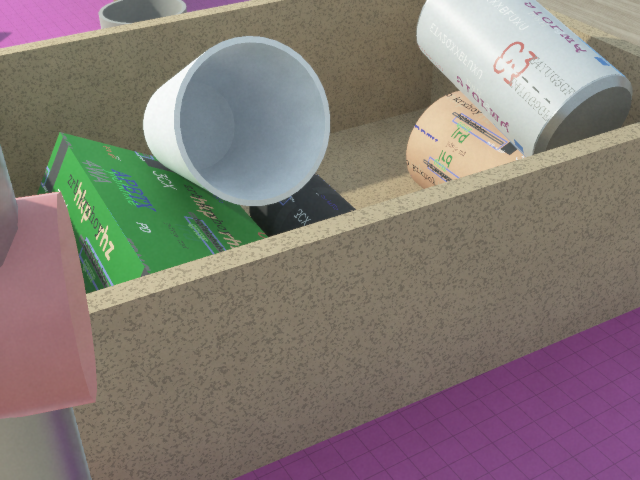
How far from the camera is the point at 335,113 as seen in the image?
2.243 ft

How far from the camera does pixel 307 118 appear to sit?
0.447 metres

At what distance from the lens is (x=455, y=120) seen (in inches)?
21.52

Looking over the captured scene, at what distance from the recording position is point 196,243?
41.7 centimetres

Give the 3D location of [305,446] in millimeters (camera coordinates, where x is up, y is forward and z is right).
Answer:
(-102, 415, -7)

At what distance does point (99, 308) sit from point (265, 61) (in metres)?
0.179

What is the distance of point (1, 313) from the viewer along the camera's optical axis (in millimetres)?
197

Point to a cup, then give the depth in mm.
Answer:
(242, 121), 505 mm

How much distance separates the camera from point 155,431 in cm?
36.2

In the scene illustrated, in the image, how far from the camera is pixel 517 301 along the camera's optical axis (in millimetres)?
440

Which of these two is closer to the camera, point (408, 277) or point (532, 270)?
point (408, 277)

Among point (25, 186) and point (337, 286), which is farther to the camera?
point (25, 186)

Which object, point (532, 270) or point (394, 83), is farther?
point (394, 83)

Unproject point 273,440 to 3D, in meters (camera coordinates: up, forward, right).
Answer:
(-0.095, 0.401, -0.022)

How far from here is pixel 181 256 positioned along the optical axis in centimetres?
39.4

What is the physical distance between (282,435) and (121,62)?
30.0 cm

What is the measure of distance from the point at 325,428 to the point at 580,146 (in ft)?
0.614

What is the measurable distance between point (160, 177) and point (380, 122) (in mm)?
271
